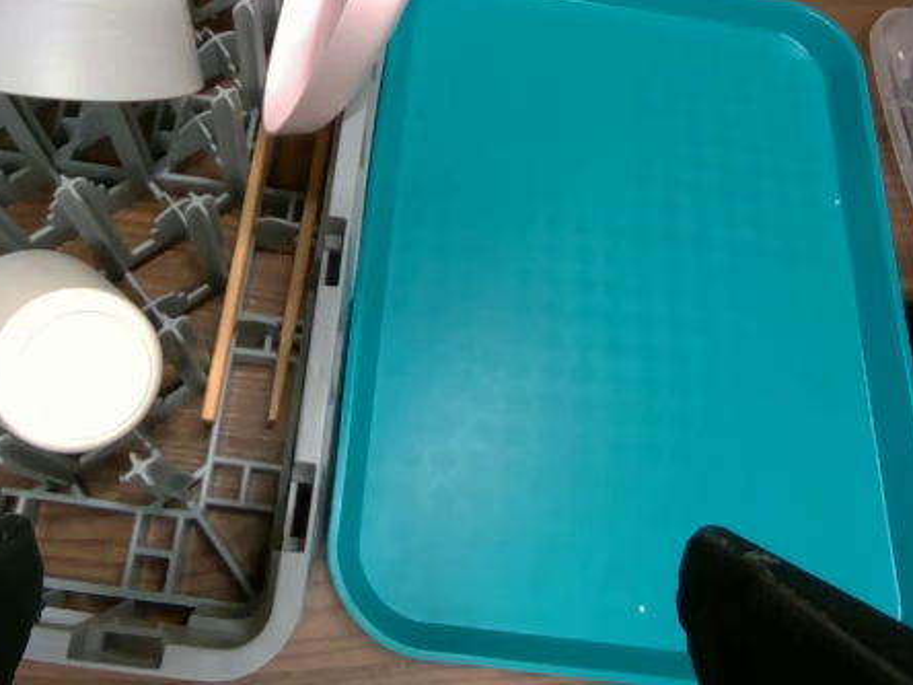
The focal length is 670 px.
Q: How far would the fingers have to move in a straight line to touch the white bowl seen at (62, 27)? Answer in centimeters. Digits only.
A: 24.9
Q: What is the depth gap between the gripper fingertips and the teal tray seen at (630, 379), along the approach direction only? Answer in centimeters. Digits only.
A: 23.3
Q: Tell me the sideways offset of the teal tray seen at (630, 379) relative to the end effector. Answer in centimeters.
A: right by 14.1
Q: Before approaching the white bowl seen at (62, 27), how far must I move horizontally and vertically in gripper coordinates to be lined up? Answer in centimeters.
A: left by 11.7, then up by 6.0
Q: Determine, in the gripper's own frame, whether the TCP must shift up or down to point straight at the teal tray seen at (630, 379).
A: down
